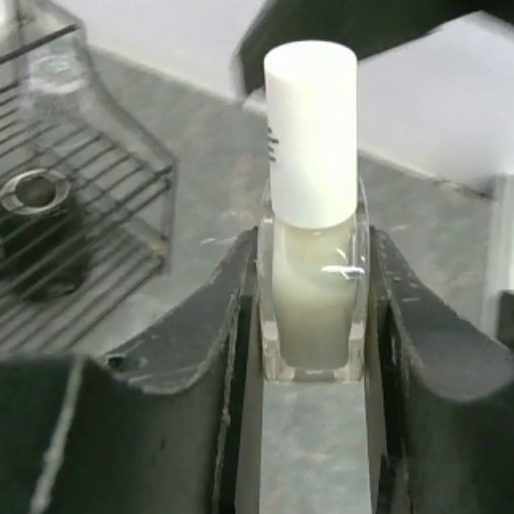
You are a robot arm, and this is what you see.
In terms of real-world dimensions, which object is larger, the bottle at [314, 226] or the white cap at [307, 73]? the bottle
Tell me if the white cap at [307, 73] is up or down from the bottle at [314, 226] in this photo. up
